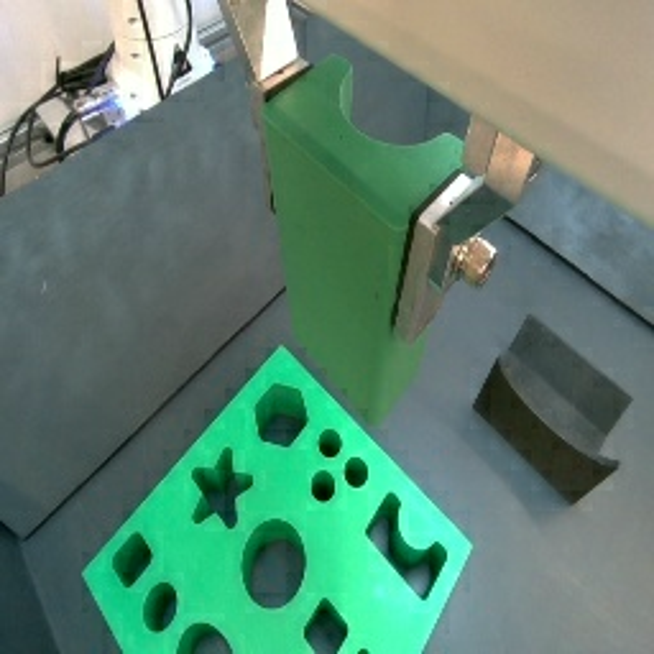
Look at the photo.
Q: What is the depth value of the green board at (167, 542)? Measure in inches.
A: 13.1
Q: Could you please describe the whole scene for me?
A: Metal gripper fingers hold a green block with a rounded notch over a grey work area with upright grey panels. Below it lies a bright green board with holes of various shapes, and a dark block with a curved cut sits to the right. In the upper left background there is some white equipment with black cables.
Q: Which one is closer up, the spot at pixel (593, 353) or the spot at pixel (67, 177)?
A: spot at pixel (67, 177)
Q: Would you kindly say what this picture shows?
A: A robot gripper holds a tall green block with a curved notch above a grey surface, near a green board with shaped holes and a dark notched block.
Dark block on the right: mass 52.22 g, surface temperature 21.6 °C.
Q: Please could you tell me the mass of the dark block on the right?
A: 52.22 g
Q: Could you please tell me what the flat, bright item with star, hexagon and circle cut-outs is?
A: A green shape-sorting board
